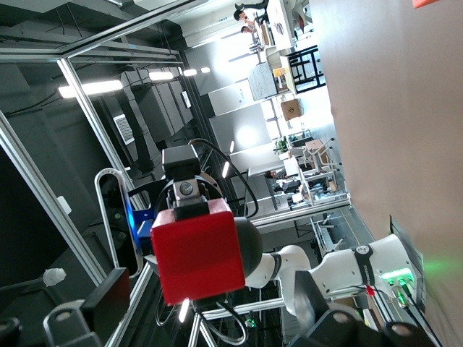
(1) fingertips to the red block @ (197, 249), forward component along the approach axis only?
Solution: 0.042m.
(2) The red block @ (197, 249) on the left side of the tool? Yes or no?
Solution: Yes.
